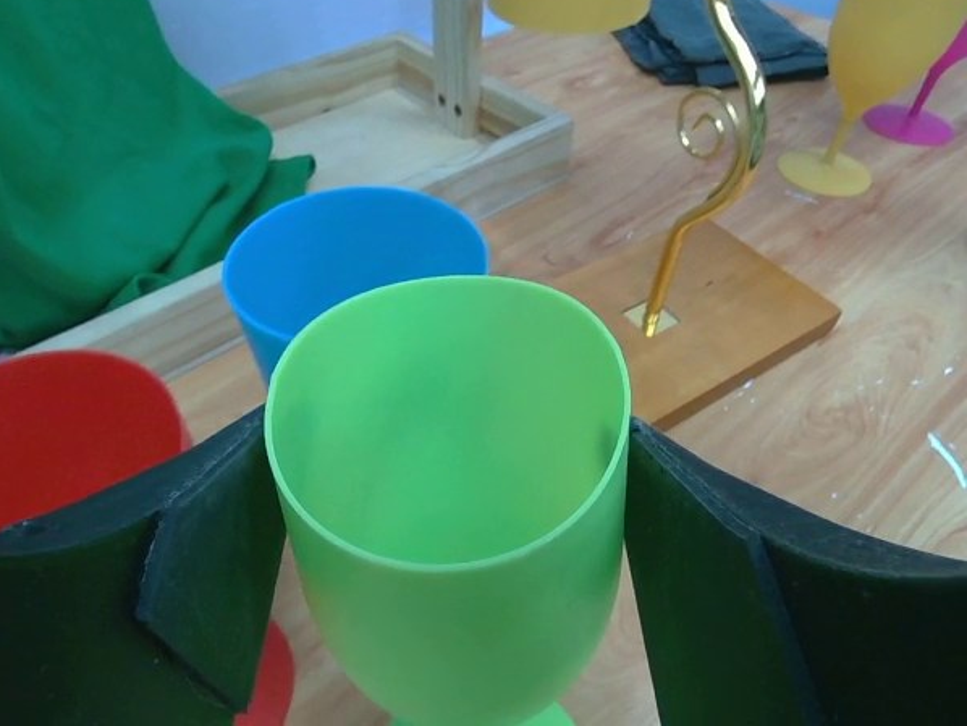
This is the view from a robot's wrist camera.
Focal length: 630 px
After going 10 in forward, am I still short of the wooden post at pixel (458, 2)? yes
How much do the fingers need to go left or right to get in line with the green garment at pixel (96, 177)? It comes to 0.224 m to the left.
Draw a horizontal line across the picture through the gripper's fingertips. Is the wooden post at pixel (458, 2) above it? Yes.
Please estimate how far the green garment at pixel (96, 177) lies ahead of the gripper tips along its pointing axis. 0.233 m forward.
